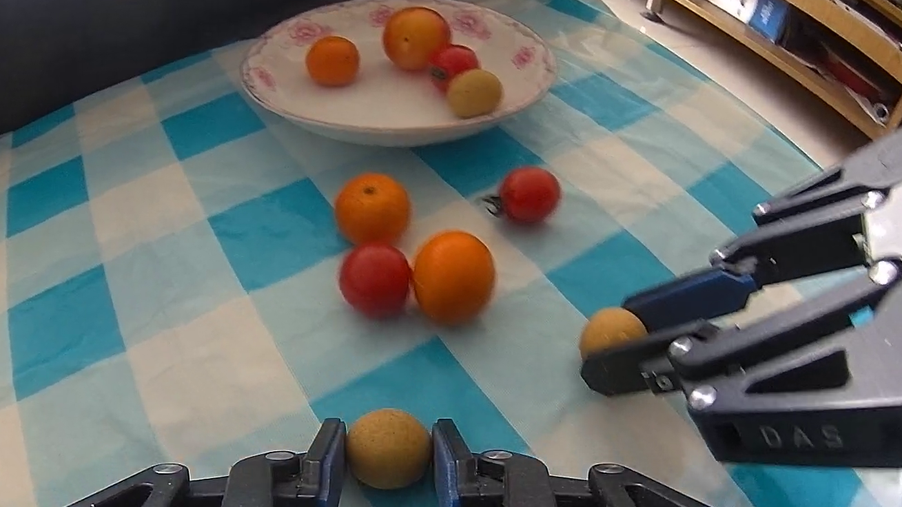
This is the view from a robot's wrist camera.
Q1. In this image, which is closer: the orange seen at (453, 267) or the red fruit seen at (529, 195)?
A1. the orange

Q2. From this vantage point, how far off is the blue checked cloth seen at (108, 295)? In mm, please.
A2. roughly 196 millimetres

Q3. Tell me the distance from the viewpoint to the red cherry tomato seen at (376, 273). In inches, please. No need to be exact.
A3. roughly 7 inches

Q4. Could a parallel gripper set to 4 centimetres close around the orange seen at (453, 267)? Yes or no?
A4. yes

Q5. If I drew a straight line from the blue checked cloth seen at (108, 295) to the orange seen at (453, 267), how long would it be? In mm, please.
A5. roughly 143 millimetres

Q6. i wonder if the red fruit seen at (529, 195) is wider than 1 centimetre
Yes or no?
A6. yes

